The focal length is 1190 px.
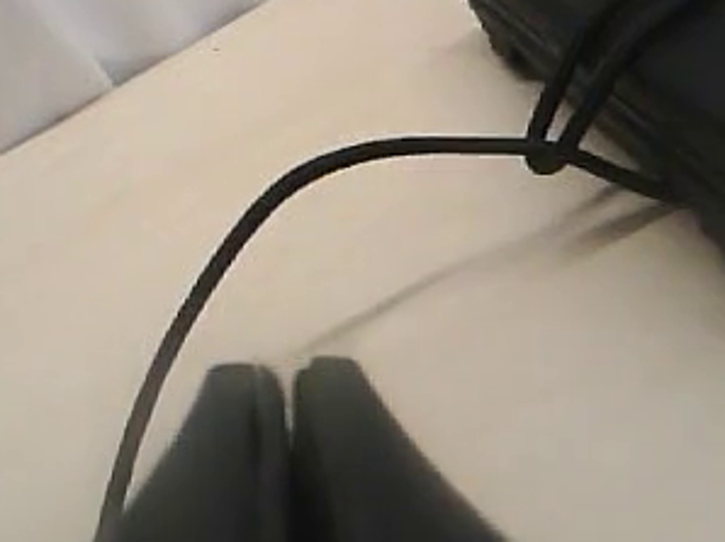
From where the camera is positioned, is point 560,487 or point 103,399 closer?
point 560,487

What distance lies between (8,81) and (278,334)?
0.285 meters

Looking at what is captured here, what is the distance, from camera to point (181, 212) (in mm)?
541

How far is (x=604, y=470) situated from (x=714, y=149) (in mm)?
97

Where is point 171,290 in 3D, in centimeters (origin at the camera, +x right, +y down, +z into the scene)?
(-8.0, 0.8, 49.7)

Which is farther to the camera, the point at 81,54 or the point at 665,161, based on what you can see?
the point at 81,54

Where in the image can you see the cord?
(239, 241)

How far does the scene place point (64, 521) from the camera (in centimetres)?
41.5

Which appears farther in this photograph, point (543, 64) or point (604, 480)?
point (543, 64)

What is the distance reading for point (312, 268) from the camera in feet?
1.548

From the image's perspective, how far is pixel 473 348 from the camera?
1.328ft

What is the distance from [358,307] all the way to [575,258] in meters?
0.080

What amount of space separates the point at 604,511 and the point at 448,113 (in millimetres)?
227

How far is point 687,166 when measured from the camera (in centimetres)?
37.6

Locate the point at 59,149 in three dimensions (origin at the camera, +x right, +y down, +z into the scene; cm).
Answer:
(-16.5, -6.6, 64.1)

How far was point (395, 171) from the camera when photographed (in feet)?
1.644

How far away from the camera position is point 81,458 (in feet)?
1.430

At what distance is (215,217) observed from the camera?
20.72 inches
